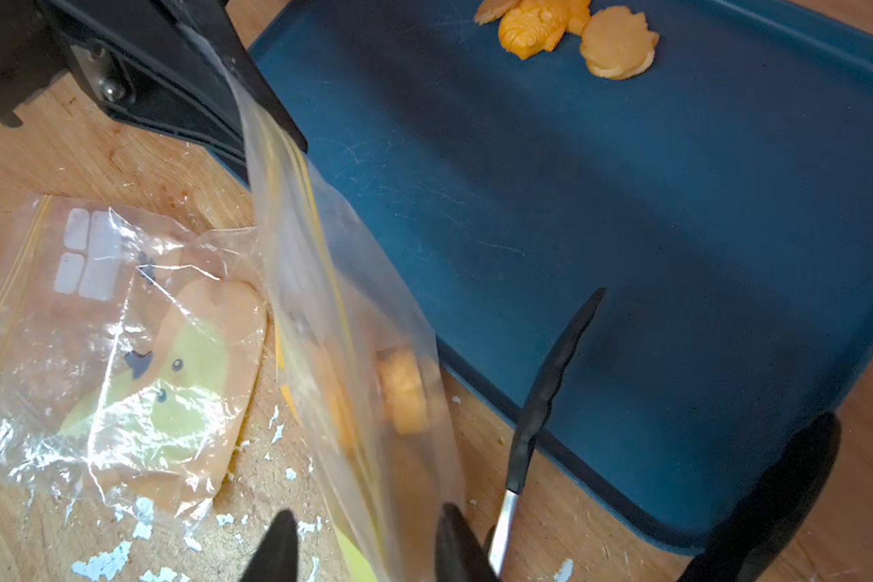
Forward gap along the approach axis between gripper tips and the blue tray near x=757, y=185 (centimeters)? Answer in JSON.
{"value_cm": 17.6}
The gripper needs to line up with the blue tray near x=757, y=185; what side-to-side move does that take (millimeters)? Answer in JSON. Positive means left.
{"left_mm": -206}
